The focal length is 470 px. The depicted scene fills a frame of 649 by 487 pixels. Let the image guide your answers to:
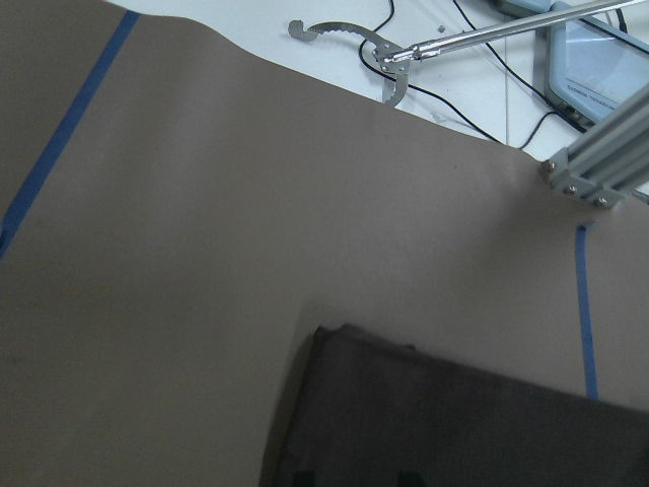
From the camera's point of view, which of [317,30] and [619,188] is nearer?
[619,188]

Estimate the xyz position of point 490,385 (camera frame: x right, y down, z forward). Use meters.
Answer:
(0.112, 0.094, 0.319)

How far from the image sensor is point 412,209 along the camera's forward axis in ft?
1.19

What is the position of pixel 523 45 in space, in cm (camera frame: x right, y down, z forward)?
(29.1, -29.5, 69.0)

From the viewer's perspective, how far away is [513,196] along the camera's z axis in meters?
0.40

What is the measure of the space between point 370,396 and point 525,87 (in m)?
0.53

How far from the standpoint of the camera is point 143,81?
13.20 inches

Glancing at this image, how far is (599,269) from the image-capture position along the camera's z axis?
39.7cm

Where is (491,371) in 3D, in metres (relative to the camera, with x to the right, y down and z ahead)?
(0.114, 0.086, 0.323)

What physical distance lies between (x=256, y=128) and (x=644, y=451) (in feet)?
1.20

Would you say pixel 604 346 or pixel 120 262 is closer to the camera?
pixel 120 262

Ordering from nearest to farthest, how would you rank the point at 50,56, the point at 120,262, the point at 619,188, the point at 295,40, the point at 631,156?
the point at 120,262 < the point at 50,56 < the point at 631,156 < the point at 619,188 < the point at 295,40

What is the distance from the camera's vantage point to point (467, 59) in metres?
0.64

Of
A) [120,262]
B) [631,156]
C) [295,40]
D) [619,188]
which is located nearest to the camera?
[120,262]

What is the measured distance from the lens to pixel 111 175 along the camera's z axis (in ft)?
0.98

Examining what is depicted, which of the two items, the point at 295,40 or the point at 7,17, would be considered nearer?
the point at 7,17

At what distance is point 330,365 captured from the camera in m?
0.29

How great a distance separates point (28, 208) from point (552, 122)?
613 millimetres

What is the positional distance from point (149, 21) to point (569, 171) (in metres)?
0.36

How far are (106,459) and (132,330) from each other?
66 mm

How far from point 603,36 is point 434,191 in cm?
56.4

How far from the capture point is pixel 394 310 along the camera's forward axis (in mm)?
321

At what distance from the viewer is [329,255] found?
0.32 meters
